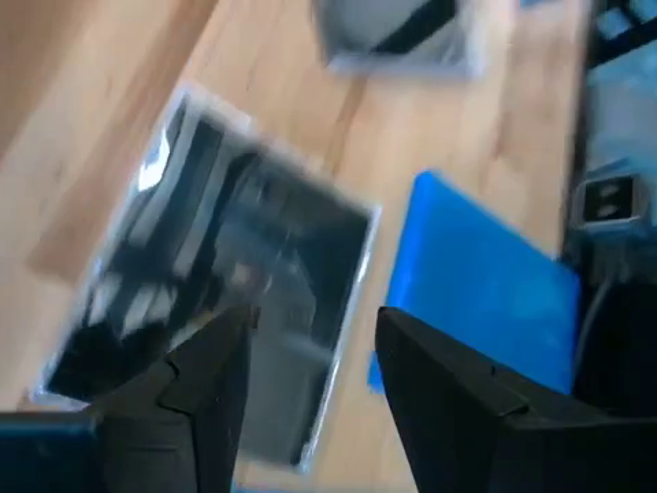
sideways offset of the blue case located at (485,296) from fingertips - right by 13 centimetres
the blue case located at (485,296) approach depth from fingertips - 17 centimetres
